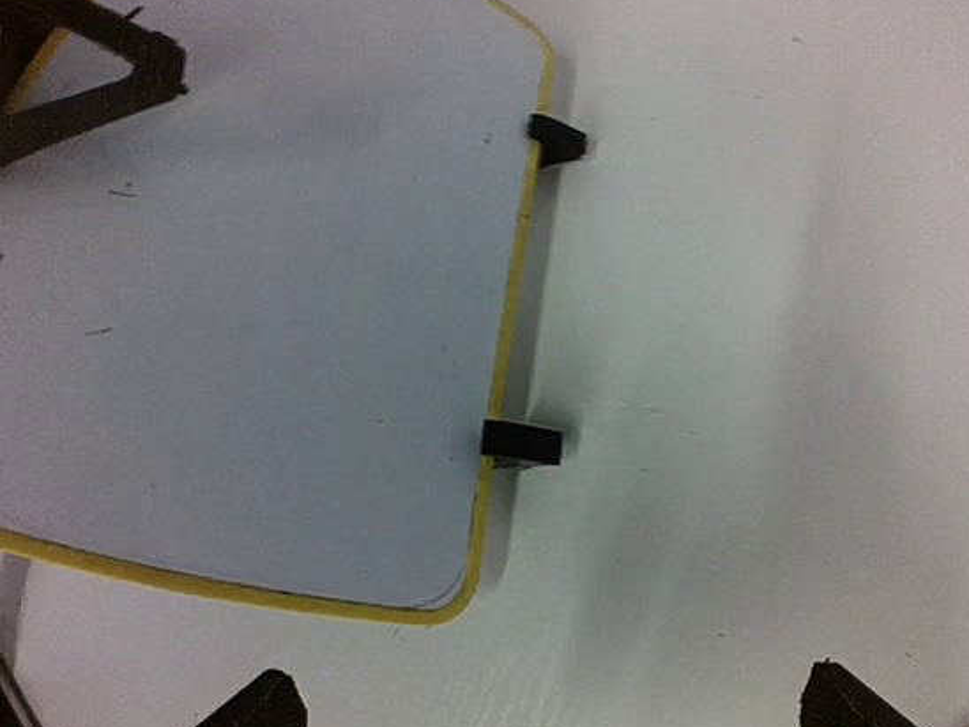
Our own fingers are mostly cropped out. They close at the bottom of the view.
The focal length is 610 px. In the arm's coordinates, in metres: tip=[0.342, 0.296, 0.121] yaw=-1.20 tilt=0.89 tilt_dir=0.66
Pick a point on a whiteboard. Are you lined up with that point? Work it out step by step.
Whiteboard: pixel (257, 278)
Where the gripper would land if it went straight down: (673, 662)
Error right in the image: about -0.106 m
Error up in the image: about 0.115 m
Image right, in the arm's axes = (cos(yaw), sin(yaw)) = (cos(-1.20), sin(-1.20)) = (0.362, -0.932)
Image up, in the arm's axes = (-sin(yaw), cos(yaw)) = (0.932, 0.362)
Move = error right * image right + error up * image up = -0.106 * (0.362, -0.932) + 0.115 * (0.932, 0.362) = (0.069, 0.140) m
New position = tip + move = (0.342, 0.296) + (0.069, 0.140) = (0.411, 0.436) m
Length of the move = sqrt(0.069^2 + 0.140^2) = 0.156 m
Lined up (within 0.02 m)? 0.156 >= 0.02, so no
